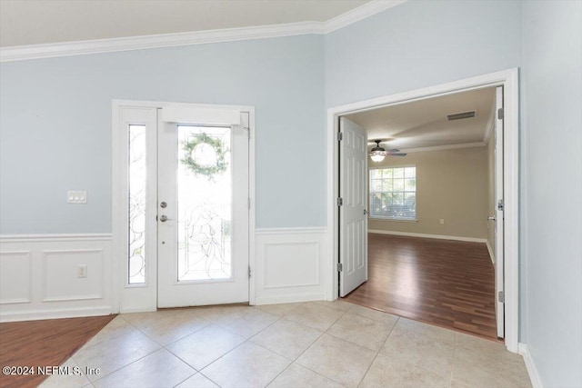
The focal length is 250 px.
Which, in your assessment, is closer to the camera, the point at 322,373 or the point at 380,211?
the point at 322,373

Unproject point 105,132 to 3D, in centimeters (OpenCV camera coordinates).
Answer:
(-187, -62, 252)

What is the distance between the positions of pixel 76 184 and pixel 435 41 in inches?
142

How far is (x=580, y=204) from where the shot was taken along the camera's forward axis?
1.01 meters

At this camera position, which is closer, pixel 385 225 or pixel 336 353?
pixel 336 353

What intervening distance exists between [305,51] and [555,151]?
2.35 meters

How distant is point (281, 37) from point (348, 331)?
302cm

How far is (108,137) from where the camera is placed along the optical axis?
252 centimetres

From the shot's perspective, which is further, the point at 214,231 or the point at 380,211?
the point at 380,211

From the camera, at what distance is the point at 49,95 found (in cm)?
249

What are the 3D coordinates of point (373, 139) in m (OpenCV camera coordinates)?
(1.91, -1.27, 5.80)

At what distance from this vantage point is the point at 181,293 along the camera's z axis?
259 centimetres

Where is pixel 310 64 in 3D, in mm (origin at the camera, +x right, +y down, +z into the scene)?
(217, -1436, 2771)

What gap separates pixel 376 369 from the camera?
1.68m

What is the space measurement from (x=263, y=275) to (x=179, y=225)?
1032 mm

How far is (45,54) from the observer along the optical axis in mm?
2502

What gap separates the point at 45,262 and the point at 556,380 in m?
3.92

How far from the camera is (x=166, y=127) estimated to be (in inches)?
101

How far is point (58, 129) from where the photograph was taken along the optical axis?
249 cm

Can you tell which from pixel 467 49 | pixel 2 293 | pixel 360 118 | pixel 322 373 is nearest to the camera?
pixel 322 373

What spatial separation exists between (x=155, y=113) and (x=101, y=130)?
0.55m

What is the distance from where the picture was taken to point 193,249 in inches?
104

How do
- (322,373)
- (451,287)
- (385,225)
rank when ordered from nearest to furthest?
(322,373) → (451,287) → (385,225)
